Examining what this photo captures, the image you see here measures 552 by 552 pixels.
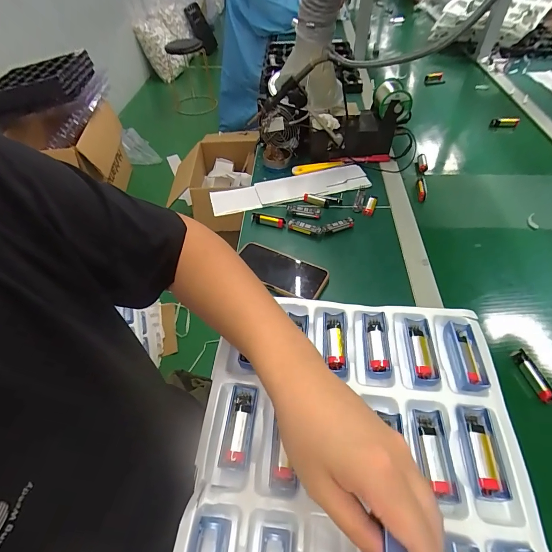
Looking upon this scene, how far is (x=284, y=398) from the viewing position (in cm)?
24.1

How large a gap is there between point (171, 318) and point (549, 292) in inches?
50.61

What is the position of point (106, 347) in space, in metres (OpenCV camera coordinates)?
(-0.137, 0.058, 0.268)

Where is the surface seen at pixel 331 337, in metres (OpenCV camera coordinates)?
(0.068, 0.075, 0.405)

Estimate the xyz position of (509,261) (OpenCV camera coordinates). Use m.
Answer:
(0.432, -0.027, 0.610)

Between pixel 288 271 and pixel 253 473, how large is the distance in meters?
0.302

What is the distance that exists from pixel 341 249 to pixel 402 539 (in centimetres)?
45.9

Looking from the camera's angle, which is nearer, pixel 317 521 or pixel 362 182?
pixel 317 521

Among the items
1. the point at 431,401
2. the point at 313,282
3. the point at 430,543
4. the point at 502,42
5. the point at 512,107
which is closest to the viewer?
the point at 430,543

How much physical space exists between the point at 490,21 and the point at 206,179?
1.348 metres

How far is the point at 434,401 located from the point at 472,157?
1.031 meters

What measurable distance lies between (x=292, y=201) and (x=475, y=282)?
0.392 meters

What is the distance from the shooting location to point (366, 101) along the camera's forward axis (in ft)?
3.759

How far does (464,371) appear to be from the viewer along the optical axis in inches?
14.57

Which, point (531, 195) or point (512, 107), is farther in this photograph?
point (512, 107)

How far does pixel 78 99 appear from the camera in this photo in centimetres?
175.0

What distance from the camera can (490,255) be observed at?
2.040ft

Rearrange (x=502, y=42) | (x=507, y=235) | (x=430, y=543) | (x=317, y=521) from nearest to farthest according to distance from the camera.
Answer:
1. (x=430, y=543)
2. (x=317, y=521)
3. (x=507, y=235)
4. (x=502, y=42)

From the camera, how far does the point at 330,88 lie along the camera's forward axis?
81.7cm

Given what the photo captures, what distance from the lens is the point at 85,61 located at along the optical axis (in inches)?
69.22

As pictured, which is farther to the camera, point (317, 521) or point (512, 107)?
point (512, 107)

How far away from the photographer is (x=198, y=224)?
0.380 meters

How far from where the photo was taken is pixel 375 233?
2.053ft
